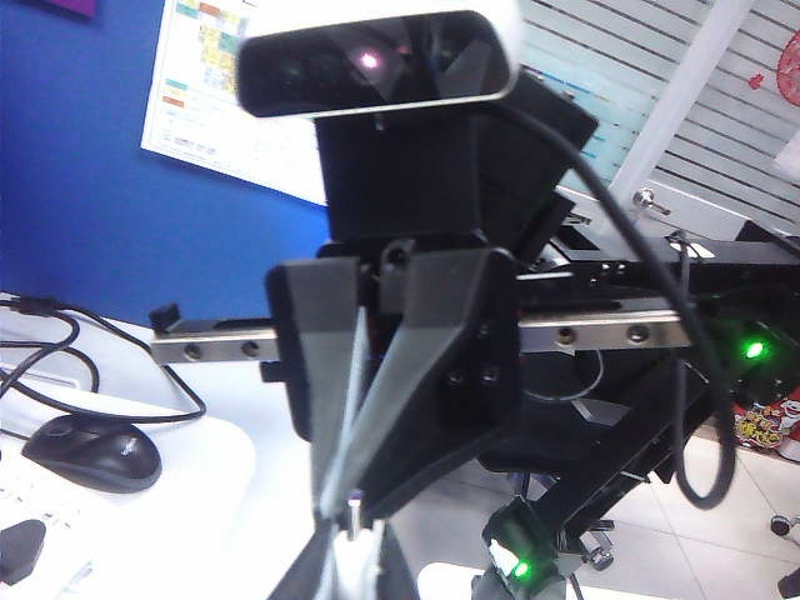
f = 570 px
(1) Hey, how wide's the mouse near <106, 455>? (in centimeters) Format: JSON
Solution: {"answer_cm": 6}
